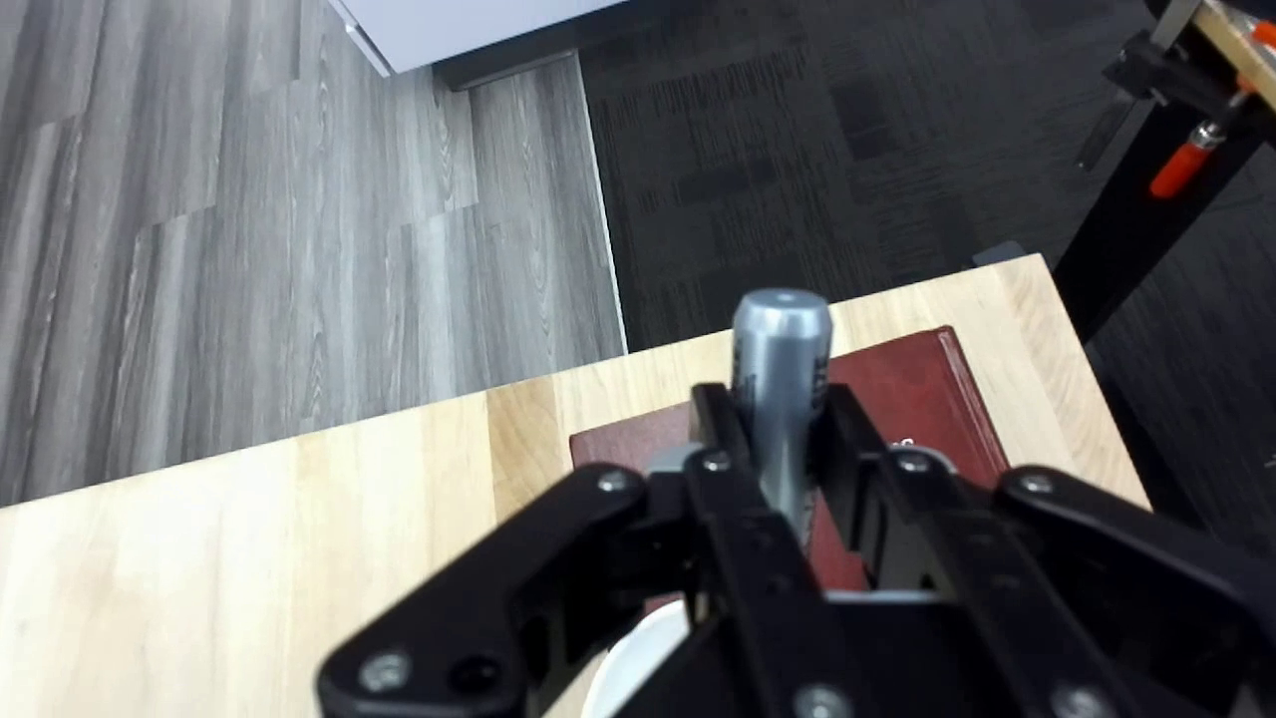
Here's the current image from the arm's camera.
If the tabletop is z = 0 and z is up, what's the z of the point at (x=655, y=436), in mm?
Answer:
39mm
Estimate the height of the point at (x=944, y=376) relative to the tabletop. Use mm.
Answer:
41mm
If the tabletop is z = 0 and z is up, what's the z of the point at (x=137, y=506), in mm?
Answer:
0mm
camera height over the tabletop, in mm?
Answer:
394mm
